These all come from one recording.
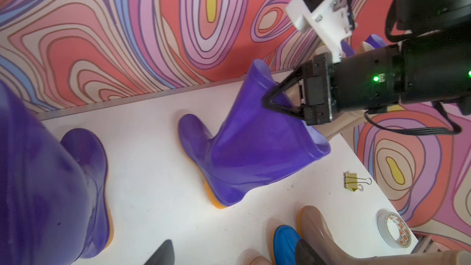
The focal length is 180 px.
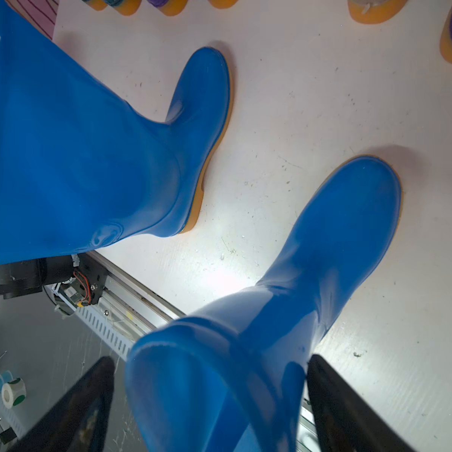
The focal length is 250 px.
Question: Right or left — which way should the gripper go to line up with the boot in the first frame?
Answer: Left.

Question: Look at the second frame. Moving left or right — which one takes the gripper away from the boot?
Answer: Right.

